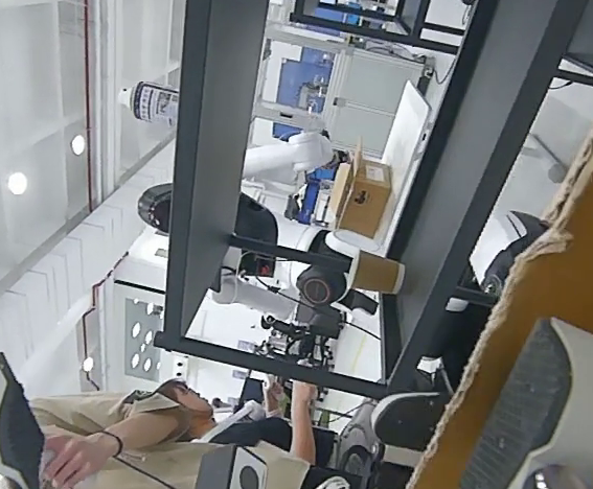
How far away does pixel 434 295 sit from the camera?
626 millimetres

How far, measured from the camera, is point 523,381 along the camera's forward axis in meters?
0.091

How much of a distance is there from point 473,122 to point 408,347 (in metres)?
0.296

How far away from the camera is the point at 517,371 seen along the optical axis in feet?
0.314

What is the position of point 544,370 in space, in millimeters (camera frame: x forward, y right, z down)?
(88, 43, 23)

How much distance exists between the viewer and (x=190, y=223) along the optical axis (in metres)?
0.604

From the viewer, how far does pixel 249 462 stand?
0.960ft

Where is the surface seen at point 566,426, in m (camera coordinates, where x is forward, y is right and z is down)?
(0.075, 0.041, 0.028)

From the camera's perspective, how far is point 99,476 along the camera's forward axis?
75.6cm

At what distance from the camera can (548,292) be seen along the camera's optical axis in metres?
0.119

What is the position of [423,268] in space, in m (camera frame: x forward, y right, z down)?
(0.706, 0.171, 0.041)

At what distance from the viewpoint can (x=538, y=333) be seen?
0.096 metres

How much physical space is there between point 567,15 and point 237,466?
46.8cm

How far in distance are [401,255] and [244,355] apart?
13.78 inches

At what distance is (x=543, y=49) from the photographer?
1.573 ft
